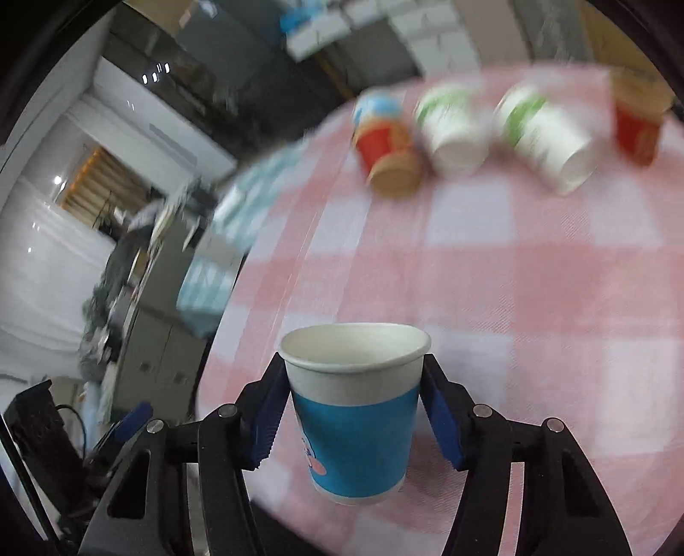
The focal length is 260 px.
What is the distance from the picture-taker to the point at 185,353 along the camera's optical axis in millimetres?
1018

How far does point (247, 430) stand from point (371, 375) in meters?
0.043

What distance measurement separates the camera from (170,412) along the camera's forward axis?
931mm

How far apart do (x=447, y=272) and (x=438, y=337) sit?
0.053 m

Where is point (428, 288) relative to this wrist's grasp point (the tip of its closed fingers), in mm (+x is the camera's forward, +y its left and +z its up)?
(71, -58, 40)

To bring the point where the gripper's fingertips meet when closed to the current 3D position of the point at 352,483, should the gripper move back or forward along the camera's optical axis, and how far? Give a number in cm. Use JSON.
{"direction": "back", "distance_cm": 3.9}

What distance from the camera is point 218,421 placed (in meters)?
0.067

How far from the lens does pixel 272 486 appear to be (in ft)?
0.628

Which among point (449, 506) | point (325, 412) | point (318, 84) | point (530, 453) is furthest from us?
point (318, 84)

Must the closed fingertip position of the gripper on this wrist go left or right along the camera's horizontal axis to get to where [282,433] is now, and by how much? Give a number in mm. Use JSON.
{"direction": "left", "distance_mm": 67}

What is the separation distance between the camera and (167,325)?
0.938 metres

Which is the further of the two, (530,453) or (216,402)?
(216,402)

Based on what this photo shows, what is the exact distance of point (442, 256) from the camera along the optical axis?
20.4 centimetres

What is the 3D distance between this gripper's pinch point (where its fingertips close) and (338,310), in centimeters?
11.4

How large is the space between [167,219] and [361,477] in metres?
1.260

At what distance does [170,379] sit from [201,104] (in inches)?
88.08

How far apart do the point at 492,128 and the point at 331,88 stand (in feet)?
5.990

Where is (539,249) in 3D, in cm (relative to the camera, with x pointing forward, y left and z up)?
(15.8, -13.9, 3.3)

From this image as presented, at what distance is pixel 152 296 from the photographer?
876 millimetres

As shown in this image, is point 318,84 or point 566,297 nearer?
point 566,297

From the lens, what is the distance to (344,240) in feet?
0.910

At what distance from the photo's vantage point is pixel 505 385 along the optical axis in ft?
0.455

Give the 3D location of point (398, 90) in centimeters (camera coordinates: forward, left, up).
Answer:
(39.9, -8.8, 40.3)

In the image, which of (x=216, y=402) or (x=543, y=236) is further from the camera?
(x=216, y=402)

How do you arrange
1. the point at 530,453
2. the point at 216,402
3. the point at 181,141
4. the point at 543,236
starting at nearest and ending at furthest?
1. the point at 530,453
2. the point at 543,236
3. the point at 216,402
4. the point at 181,141

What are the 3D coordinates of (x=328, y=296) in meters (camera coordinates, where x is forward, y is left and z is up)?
(0.255, 0.025, -0.003)

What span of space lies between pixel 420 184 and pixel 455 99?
0.102 m
